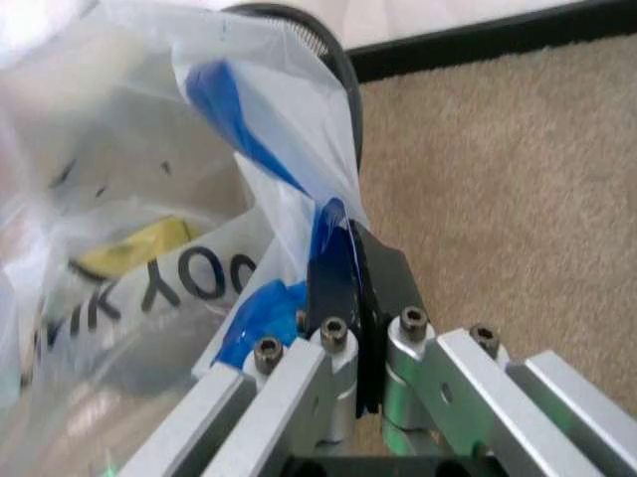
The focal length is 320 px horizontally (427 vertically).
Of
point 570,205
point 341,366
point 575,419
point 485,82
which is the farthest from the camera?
point 485,82

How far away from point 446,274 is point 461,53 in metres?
0.273

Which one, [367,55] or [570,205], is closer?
[570,205]

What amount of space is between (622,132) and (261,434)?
1.775 feet

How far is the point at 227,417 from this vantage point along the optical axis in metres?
0.070

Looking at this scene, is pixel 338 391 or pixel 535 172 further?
pixel 535 172

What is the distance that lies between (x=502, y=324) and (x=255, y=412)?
377 millimetres

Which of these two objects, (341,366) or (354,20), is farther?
(354,20)

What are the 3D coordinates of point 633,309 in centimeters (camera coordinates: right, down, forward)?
(33.4, 5.4, 33.4)

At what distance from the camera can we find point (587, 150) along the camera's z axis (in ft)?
1.337

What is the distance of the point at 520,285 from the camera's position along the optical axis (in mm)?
375

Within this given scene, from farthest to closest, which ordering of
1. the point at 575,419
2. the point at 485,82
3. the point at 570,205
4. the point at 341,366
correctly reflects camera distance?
the point at 485,82 → the point at 570,205 → the point at 341,366 → the point at 575,419

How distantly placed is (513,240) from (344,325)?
0.387m

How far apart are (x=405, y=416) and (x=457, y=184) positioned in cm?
40.2

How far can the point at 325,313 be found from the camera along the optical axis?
98 mm

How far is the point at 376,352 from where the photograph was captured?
9.6 cm

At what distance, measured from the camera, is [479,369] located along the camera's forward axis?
0.071 metres

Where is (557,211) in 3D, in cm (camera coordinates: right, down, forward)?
(30.0, -2.7, 39.3)

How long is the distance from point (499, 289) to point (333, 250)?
1.102ft

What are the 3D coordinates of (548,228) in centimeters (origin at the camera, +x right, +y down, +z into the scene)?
(28.6, -1.2, 38.9)

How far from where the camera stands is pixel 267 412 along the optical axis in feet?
0.212

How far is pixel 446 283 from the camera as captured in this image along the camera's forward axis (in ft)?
1.315

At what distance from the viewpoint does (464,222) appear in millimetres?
423
